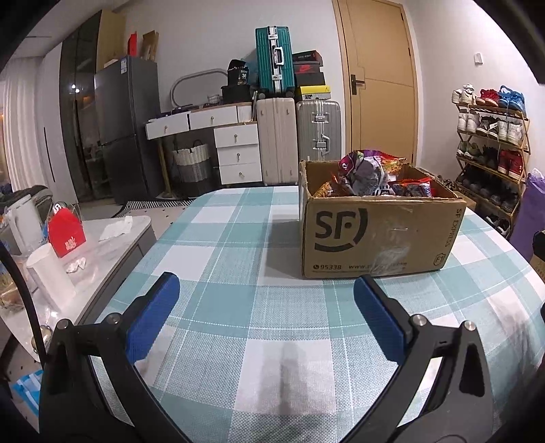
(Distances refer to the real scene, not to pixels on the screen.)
how far is it point x=160, y=337 to point x=232, y=240
=> about 19.1 cm
Work out how far point x=314, y=109 is from the camera's viewpoint.
=> about 142.8 cm
How far apart, point to point, are the teal checked tablecloth at x=238, y=252 and point x=149, y=258?
=> about 14.9 cm
Point to a brown cardboard box, then give the depth in cm.
=> x=378, y=239, 19.8 cm
Which one's further back, the low white side table or point x=205, y=382?
=> the low white side table
